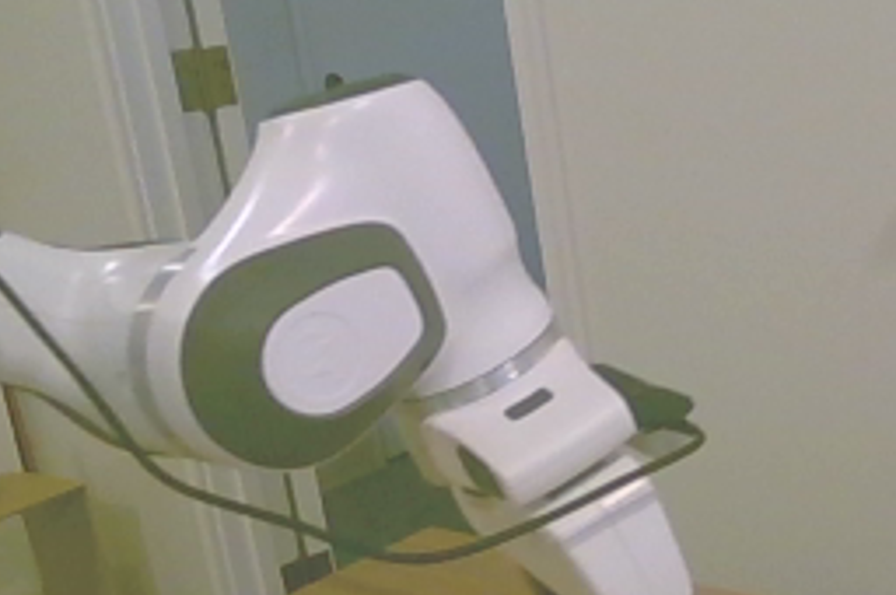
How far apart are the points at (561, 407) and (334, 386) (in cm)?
10.3
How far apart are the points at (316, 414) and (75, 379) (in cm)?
13.7
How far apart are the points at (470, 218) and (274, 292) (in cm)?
9.7
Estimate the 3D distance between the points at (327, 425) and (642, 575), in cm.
14.6
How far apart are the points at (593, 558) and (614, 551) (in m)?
0.009
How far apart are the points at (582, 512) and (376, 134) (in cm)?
17.5
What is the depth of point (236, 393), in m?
0.512
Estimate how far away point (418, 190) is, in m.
0.563
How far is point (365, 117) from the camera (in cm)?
55.3
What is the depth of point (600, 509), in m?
0.572
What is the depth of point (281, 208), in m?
0.540
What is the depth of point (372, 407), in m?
0.534
